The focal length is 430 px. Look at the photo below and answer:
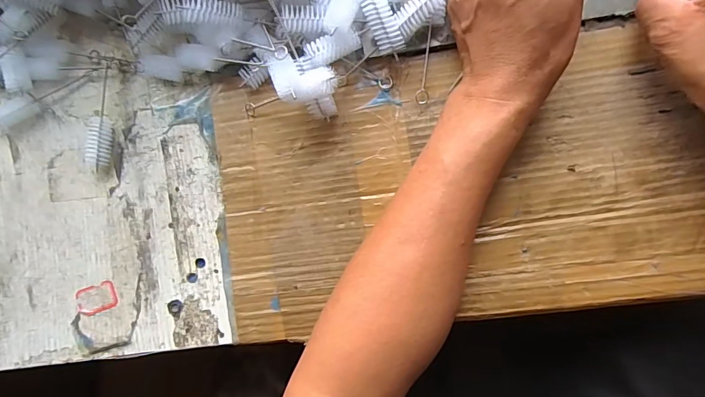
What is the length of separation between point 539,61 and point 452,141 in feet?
0.237

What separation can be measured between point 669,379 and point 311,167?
374mm

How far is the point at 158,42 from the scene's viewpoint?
0.385 metres

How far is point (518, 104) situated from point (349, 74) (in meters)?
0.137

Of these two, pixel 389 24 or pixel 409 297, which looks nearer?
pixel 409 297

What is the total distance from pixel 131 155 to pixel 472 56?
0.293 meters

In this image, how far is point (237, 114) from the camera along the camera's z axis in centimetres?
36.5

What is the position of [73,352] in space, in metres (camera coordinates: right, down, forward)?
(-0.244, 0.135, 0.379)

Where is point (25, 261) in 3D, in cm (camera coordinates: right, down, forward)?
(-29.5, 5.6, 39.1)

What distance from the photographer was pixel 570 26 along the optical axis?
0.887 ft

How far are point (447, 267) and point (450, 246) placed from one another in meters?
0.014

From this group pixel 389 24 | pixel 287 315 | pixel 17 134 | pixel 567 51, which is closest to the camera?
pixel 567 51

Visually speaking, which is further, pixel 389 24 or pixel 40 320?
pixel 40 320

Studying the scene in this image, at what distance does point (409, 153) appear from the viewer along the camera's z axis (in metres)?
0.349

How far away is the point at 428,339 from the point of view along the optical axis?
0.292 m

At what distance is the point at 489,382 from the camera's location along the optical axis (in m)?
0.470

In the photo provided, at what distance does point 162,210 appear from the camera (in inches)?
14.76

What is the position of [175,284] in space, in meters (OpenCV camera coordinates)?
(-0.152, 0.074, 0.371)

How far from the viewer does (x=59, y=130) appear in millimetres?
392

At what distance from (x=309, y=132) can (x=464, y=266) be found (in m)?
0.162

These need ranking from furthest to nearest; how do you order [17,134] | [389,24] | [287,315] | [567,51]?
[17,134] > [287,315] > [389,24] > [567,51]

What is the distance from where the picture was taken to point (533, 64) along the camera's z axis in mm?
276
